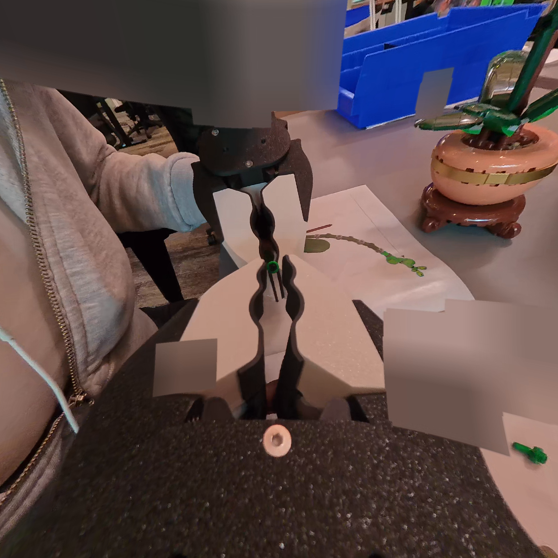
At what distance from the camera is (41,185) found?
16.0 centimetres

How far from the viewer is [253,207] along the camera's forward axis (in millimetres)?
169

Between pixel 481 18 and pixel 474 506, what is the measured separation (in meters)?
0.716

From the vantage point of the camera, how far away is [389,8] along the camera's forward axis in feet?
9.969

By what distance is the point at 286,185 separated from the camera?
173 millimetres

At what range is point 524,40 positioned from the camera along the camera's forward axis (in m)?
0.366

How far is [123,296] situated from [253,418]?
0.150 metres

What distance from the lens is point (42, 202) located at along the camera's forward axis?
15.7 centimetres

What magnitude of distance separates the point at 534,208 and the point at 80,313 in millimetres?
400

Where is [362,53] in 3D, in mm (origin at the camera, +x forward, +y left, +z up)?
(490, -174, 472)

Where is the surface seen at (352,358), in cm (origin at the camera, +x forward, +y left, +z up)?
(7.1, -2.2, -2.4)

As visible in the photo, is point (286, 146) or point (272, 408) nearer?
point (272, 408)

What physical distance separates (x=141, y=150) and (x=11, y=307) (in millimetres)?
3827

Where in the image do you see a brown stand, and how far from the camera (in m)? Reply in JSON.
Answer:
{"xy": [474, 214], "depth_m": 0.198}

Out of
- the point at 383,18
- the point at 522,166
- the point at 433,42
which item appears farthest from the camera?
the point at 383,18

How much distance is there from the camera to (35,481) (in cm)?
12.0

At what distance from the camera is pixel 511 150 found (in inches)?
6.49

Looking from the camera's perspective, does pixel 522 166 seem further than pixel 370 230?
No
